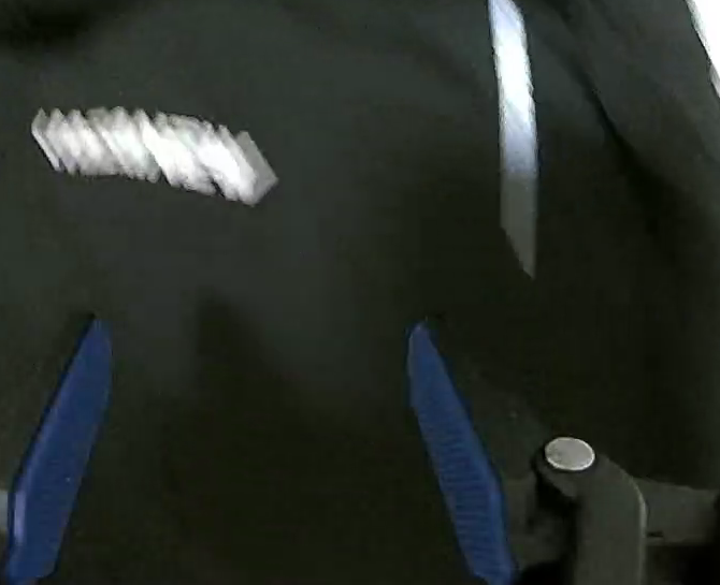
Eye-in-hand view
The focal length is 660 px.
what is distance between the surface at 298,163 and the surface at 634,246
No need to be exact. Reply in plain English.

9 cm

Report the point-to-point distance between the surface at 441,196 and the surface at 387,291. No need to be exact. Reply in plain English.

It comes to 3 cm.

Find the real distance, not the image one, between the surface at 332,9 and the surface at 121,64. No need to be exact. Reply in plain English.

Around 6 cm, point to point.

